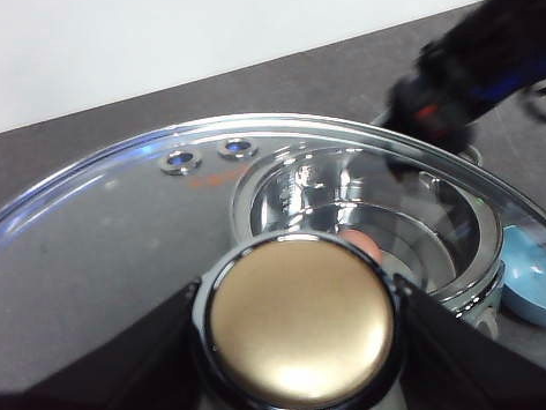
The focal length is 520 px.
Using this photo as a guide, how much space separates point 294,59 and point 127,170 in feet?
2.602

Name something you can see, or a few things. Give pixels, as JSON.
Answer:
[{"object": "lid", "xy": [94, 243]}]

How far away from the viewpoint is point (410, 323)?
105 mm

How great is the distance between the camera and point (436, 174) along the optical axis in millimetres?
222

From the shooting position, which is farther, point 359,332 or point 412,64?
point 412,64

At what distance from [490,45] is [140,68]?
640mm

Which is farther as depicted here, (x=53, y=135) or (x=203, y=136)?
(x=53, y=135)

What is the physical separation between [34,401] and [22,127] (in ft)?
2.847

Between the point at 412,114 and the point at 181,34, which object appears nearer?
the point at 412,114

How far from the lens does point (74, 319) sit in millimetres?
189

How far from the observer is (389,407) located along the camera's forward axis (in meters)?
0.121

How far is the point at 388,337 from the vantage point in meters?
0.098

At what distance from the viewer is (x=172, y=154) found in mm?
210

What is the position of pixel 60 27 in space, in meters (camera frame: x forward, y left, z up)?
(0.767, 0.305, 0.257)

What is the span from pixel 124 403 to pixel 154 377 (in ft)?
0.038

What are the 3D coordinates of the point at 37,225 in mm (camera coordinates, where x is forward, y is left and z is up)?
(185, 81, -7)

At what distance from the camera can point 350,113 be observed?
0.807 meters

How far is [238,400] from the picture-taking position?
3.58 inches
